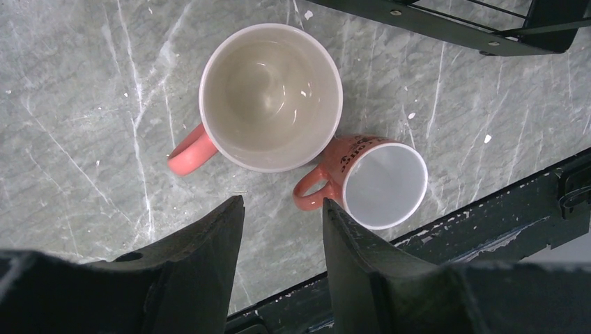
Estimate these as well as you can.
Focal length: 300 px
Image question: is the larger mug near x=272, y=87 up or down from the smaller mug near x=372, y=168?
up

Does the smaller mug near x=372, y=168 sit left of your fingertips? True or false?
false

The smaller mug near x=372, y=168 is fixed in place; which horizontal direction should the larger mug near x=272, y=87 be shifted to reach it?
right

